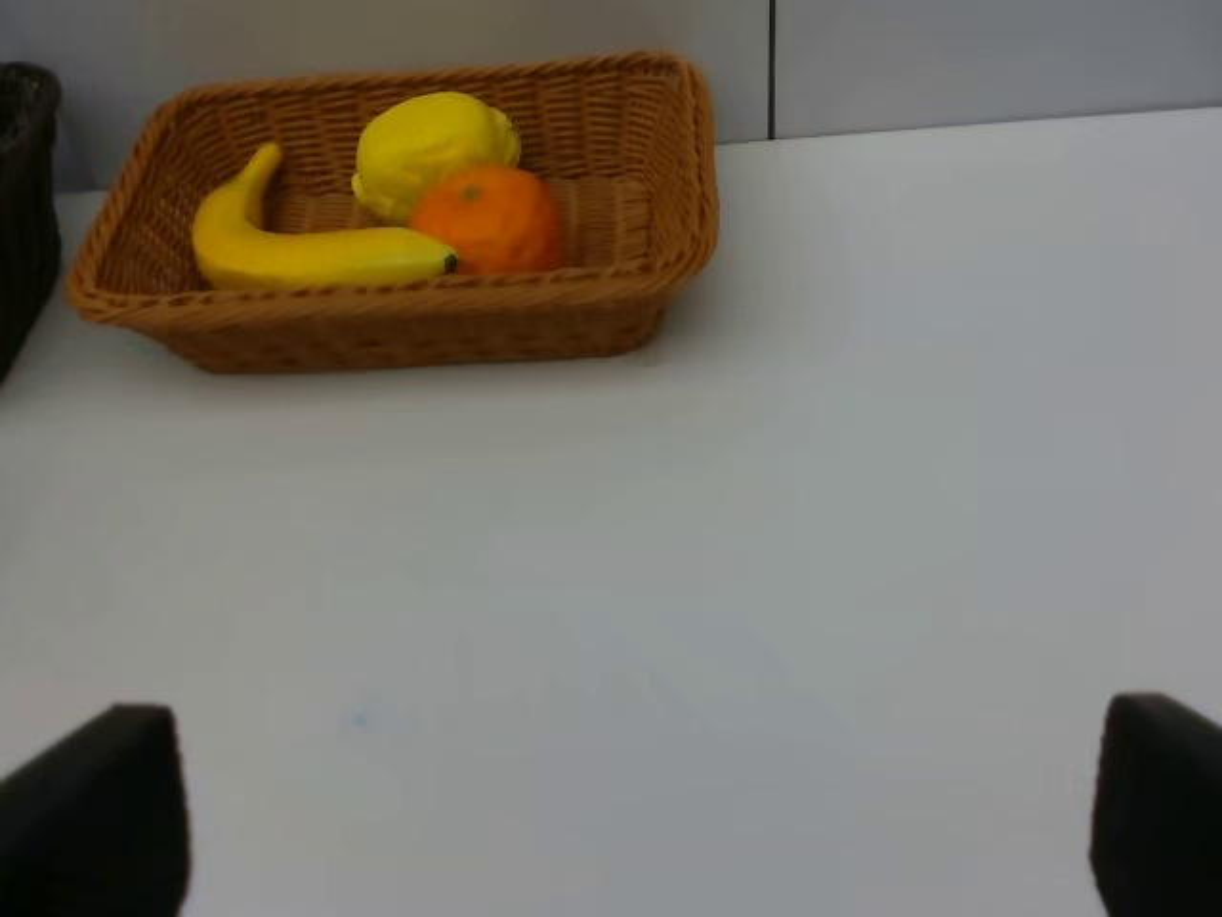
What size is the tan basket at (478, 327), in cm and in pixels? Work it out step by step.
Real size ~ 29.9 cm
Edge pixels: (81, 245), (717, 197)
Size in pixels = sqrt((717 - 81)**2 + (245 - 197)**2) = 638 px
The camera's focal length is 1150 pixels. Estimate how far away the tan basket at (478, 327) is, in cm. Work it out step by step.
Depth = focal length * real size / size in pixels = 1150 * 29.9 / 638 = 53.9 cm
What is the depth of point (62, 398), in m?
0.587
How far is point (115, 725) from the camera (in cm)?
10.9
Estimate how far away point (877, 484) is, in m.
0.491
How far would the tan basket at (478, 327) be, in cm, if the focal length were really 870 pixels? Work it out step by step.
Depth = focal length * real size / size in pixels = 870 * 29.9 / 638 = 40.8 cm
